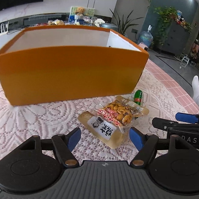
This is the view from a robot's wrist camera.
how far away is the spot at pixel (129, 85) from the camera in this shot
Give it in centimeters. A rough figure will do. 26
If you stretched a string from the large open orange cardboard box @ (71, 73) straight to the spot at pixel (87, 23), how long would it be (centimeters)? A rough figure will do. 171
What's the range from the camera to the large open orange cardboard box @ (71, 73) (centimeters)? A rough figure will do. 19
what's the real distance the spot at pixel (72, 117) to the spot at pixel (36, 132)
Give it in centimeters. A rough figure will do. 7
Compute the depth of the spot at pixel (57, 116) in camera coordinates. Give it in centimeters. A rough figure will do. 20
